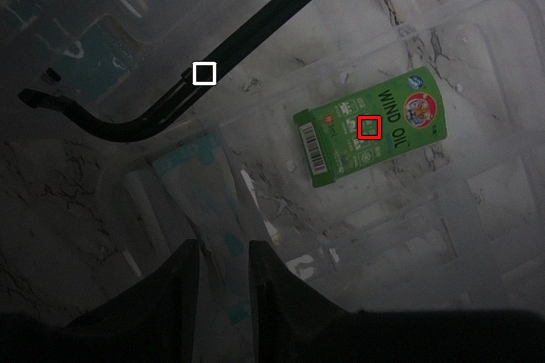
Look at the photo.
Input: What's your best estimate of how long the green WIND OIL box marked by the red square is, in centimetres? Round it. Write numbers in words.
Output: Six centimetres.
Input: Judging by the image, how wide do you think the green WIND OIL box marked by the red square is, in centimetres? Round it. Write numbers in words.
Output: Three centimetres.
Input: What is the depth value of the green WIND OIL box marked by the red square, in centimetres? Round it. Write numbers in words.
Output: Sixteen centimetres.
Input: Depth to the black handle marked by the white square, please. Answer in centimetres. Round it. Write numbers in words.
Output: Eleven centimetres.
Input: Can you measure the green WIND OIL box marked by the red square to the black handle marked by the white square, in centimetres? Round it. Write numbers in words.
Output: Eight centimetres.
